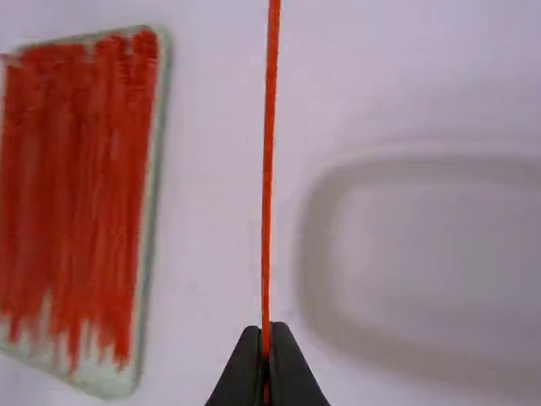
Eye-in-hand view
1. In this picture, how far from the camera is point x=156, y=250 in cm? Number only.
35.6
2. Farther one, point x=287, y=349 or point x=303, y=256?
point x=303, y=256
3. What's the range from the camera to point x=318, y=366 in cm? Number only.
28.2
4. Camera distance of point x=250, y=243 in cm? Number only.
31.3
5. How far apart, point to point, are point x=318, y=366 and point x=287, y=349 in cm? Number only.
22.8
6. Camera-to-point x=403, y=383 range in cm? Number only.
25.5
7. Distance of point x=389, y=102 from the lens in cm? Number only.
27.0
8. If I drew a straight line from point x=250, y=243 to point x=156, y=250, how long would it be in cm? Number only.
10.3
